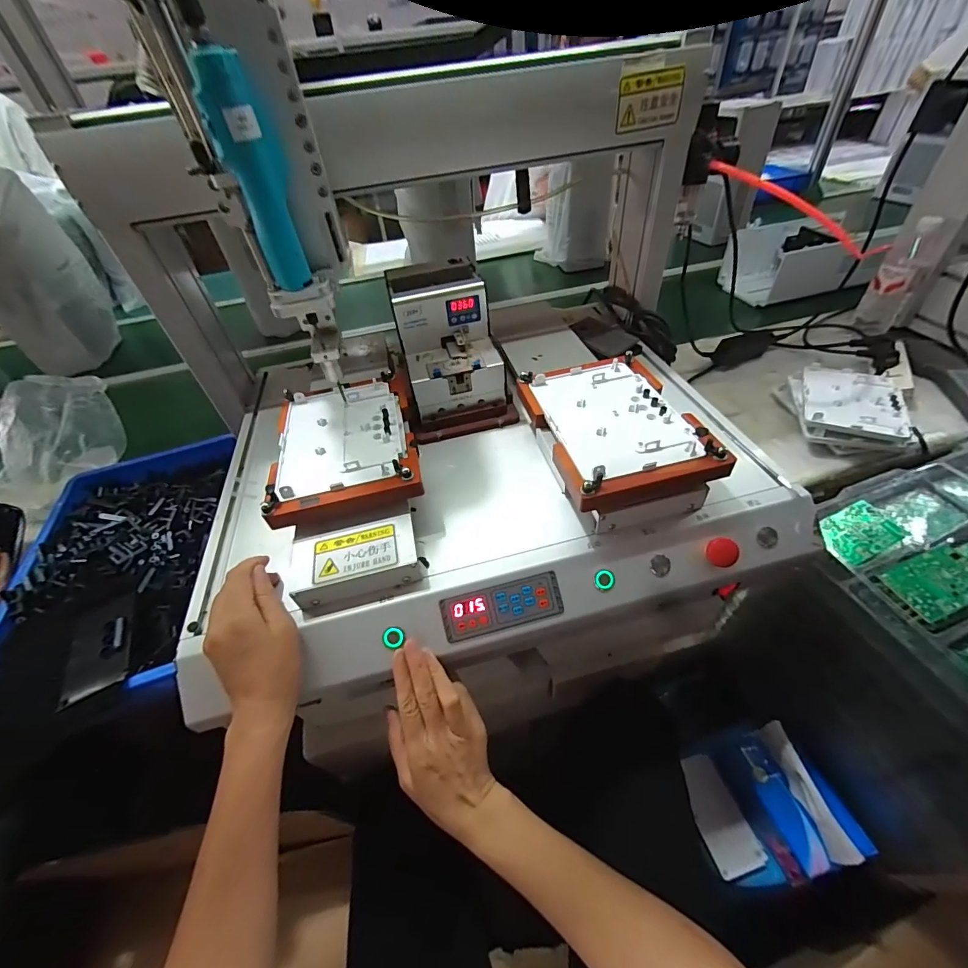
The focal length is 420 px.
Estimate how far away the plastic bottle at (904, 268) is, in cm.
81.0
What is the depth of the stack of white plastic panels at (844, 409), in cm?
70.0
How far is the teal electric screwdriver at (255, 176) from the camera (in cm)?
36.4
